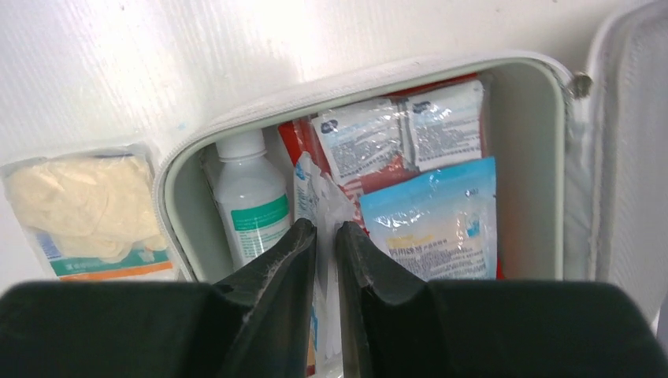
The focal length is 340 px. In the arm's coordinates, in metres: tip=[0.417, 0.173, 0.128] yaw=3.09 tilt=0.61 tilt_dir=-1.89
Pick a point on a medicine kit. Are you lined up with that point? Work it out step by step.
Medicine kit: pixel (569, 134)
Spot straight below the gripper: (325, 228)
Gap right in the picture ≈ 0.140 m
Gap up in the picture ≈ 0.036 m
Picture right, in the arm's axes = (cos(yaw), sin(yaw)) = (cos(3.09), sin(3.09)) = (-0.999, 0.052)
Picture up, in the arm's axes = (-sin(yaw), cos(yaw)) = (-0.052, -0.999)
Move = gap right · picture right + gap up · picture up = 0.140 · (-0.999, 0.052) + 0.036 · (-0.052, -0.999) = (-0.142, -0.029) m
Goal = tip + move = (0.417, 0.173) + (-0.142, -0.029) = (0.275, 0.144) m
Distance to move = √((-0.142)² + (-0.029)²) = 0.145 m
Lined up (within 0.02 m)? 0.145 ≥ 0.02, so no
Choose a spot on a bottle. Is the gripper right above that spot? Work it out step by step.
Bottle: pixel (251, 193)
Spot straight below the gripper: (325, 228)
Gap right in the picture ≈ -0.034 m
Gap up in the picture ≈ -0.002 m
Picture right, in the arm's axes = (cos(yaw), sin(yaw)) = (cos(3.09), sin(3.09)) = (-0.999, 0.052)
Picture up, in the arm's axes = (-sin(yaw), cos(yaw)) = (-0.052, -0.999)
Move = gap right · picture right + gap up · picture up = -0.034 · (-0.999, 0.052) + (-0.002) · (-0.052, -0.999) = (0.034, 0.000) m
Goal = tip + move = (0.417, 0.173) + (0.034, 0.000) = (0.451, 0.173) m
Distance to move = √(0.034² + 0.000²) = 0.034 m
Lined up (within 0.02 m)? 0.034 ≥ 0.02, so no
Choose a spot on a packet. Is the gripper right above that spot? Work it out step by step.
Packet: pixel (430, 216)
Spot straight below the gripper: (325, 228)
Gap right in the picture ≈ 0.083 m
Gap up in the picture ≈ -0.024 m (measured in the arm's xy plane; from this camera angle, the point appears above the landing spot)
Picture right, in the arm's axes = (cos(yaw), sin(yaw)) = (cos(3.09), sin(3.09)) = (-0.999, 0.052)
Picture up, in the arm's axes = (-sin(yaw), cos(yaw)) = (-0.052, -0.999)
Move = gap right · picture right + gap up · picture up = 0.083 · (-0.999, 0.052) + (-0.024) · (-0.052, -0.999) = (-0.082, 0.028) m
Goal = tip + move = (0.417, 0.173) + (-0.082, 0.028) = (0.335, 0.201) m
Distance to move = √((-0.082)² + 0.028²) = 0.087 m
Lined up (within 0.02 m)? 0.087 ≥ 0.02, so no
